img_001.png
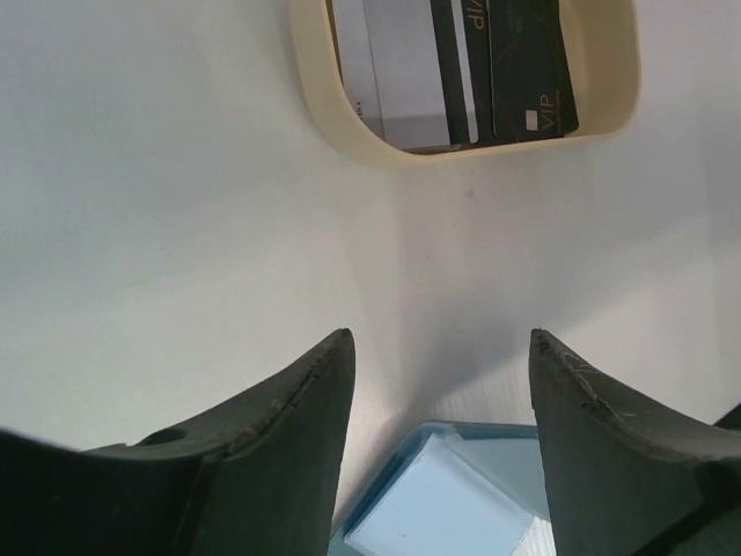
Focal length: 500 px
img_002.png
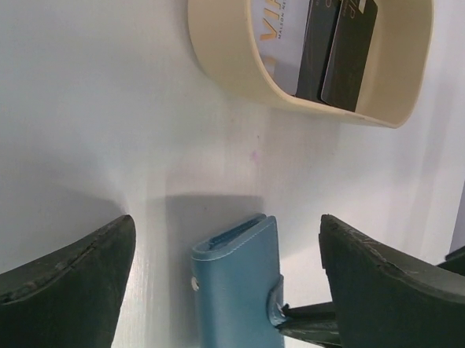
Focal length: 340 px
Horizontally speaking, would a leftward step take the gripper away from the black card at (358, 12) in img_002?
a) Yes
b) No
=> a
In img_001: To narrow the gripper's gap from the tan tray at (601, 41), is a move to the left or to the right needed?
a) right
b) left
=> a
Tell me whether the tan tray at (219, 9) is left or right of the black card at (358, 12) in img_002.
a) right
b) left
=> b
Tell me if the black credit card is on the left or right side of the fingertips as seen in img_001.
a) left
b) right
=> b
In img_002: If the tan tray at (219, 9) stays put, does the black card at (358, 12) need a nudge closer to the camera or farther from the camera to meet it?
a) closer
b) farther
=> a
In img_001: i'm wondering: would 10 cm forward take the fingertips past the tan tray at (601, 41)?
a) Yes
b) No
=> b
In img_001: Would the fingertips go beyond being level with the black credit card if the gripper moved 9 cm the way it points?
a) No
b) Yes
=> a
